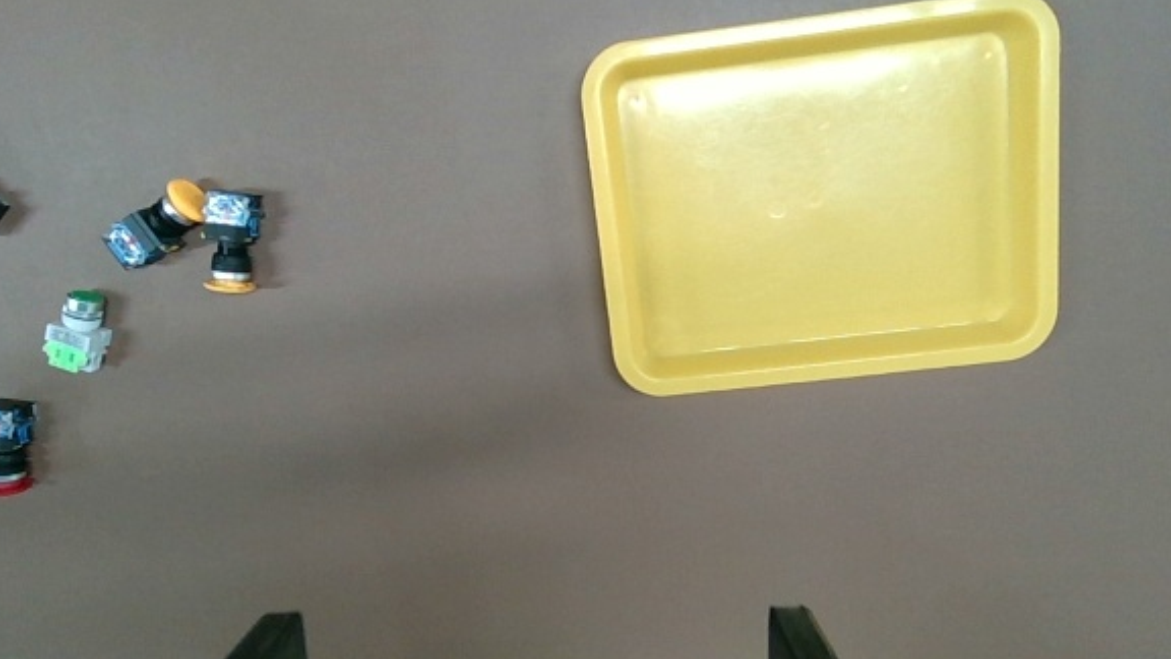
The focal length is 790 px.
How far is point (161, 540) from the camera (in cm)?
70.4
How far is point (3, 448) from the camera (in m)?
0.66
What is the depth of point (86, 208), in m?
0.64
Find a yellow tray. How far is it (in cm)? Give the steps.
Position in the image: (826, 192)
Endpoints: (599, 218), (1056, 170)
Apparent size = sqrt((1056 - 599)^2 + (218 - 170)^2) = 460 px
Physical size: about 33.3 cm
Depth = focal length * physical size / apparent size = 790 * 33.3 / 460 = 57.2 cm
